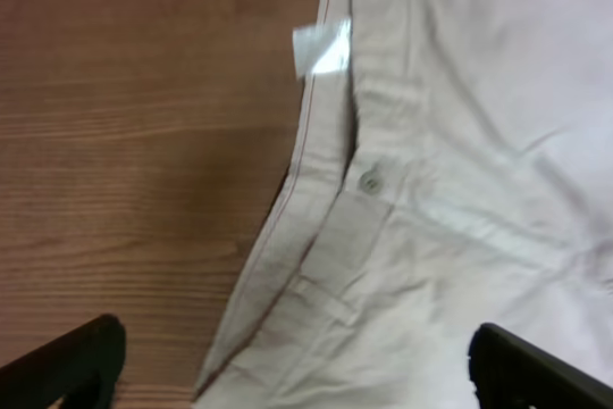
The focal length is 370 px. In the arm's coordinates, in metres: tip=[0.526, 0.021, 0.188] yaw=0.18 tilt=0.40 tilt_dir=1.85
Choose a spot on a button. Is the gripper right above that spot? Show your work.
Button: at (367, 180)
Where the gripper would land: (309, 234)
Gap right in the picture ≈ 0.045 m
Gap up in the picture ≈ 0.044 m
Picture right, in the arm's axes = (cos(yaw), sin(yaw)) = (cos(0.18), sin(0.18)) = (0.984, 0.179)
Picture up, in the arm's axes = (-sin(yaw), cos(yaw)) = (-0.179, 0.984)
Move = gap right × picture right + gap up × picture up = 0.045 × (0.984, 0.179) + 0.044 × (-0.179, 0.984) = (0.036, 0.051) m
Goal = tip + move = (0.526, 0.021) + (0.036, 0.051) = (0.562, 0.072) m
Distance to move = √(0.036² + 0.051²) = 0.062 m
Lined up (within 0.02 m)? 0.062 ≥ 0.02, so no
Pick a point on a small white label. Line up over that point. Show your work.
Small white label: at (321, 49)
Where the gripper would land: (309, 234)
Gap right in the picture ≈ 0.008 m
Gap up in the picture ≈ 0.143 m
Picture right, in the arm's axes = (cos(yaw), sin(yaw)) = (cos(0.18), sin(0.18)) = (0.984, 0.179)
Picture up, in the arm's axes = (-sin(yaw), cos(yaw)) = (-0.179, 0.984)
Move = gap right × picture right + gap up × picture up = 0.008 × (0.984, 0.179) + 0.143 × (-0.179, 0.984) = (-0.018, 0.142) m
Goal = tip + move = (0.526, 0.021) + (-0.018, 0.142) = (0.508, 0.163) m
Distance to move = √((-0.018)² + 0.142²) = 0.143 m
Lined up already (within 0.02 m)? 0.143 ≥ 0.02, so no
